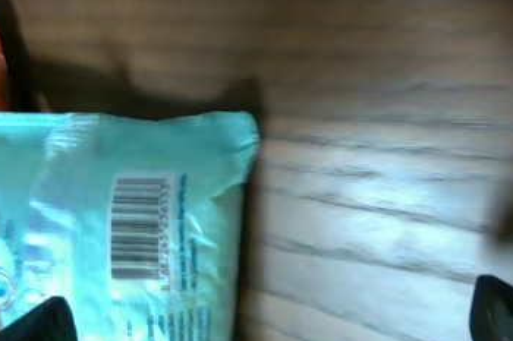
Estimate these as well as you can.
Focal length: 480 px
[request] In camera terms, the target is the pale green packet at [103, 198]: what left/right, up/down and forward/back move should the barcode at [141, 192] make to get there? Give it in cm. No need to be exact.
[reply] 1 centimetre left, 0 centimetres down and 0 centimetres forward
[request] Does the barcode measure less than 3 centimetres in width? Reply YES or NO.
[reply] YES
